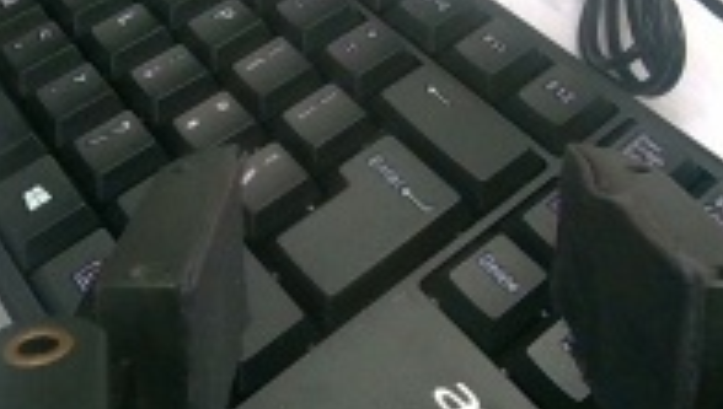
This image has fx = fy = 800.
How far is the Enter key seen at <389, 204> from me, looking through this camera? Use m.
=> From the viewpoint of this photo, the Enter key seen at <389, 204> is 0.154 meters away.
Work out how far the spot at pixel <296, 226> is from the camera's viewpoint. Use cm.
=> The camera sees the spot at pixel <296, 226> at a depth of 15.1 centimeters.
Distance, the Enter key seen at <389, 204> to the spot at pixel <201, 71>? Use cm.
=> The segment joining the Enter key seen at <389, 204> and the spot at pixel <201, 71> has a length of 5.5 centimeters.
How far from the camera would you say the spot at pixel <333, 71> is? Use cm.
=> The spot at pixel <333, 71> sits 17.7 centimeters from the camera.
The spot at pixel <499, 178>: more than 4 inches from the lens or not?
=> yes
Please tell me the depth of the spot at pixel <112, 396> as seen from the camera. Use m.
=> The range from the camera to the spot at pixel <112, 396> is 0.068 meters.
